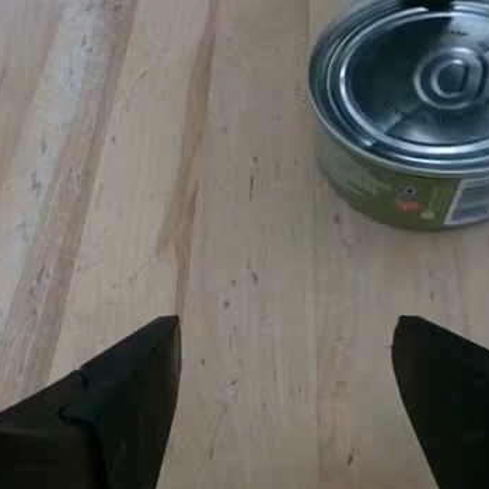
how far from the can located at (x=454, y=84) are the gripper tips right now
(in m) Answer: Close to 0.092 meters.
